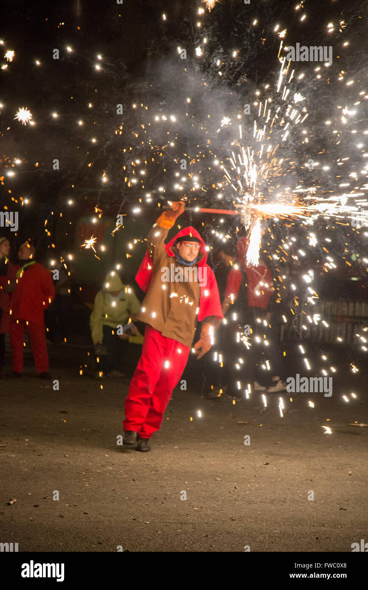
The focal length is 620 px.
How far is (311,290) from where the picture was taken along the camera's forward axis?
15.9 meters

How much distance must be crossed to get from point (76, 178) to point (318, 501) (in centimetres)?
958

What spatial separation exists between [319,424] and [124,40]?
6088mm

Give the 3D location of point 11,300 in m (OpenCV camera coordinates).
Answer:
(-2.57, 0.08, 9.14)

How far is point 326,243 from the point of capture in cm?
1508

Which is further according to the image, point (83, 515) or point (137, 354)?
point (137, 354)

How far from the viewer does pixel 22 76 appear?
31.8 ft

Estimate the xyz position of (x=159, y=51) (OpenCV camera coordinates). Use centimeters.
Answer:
(-34, -349, 880)

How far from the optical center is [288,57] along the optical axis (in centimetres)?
830

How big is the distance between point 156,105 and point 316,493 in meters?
6.39

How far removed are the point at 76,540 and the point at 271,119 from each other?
5.93 m

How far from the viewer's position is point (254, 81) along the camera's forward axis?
27.6 ft

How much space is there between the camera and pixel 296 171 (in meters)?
7.87

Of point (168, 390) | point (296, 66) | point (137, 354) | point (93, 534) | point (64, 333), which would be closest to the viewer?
point (93, 534)

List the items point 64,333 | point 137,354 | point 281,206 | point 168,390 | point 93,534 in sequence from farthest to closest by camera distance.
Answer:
point 64,333
point 137,354
point 281,206
point 168,390
point 93,534

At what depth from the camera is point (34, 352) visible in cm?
920

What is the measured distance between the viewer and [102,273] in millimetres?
14789

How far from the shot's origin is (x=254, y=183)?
7.40m

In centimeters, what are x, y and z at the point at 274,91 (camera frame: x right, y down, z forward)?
(120, -270, 815)

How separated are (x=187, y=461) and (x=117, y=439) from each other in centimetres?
94

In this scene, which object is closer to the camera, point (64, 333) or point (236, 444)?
point (236, 444)

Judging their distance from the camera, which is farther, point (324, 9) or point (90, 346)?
point (90, 346)

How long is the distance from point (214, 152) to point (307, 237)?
597cm
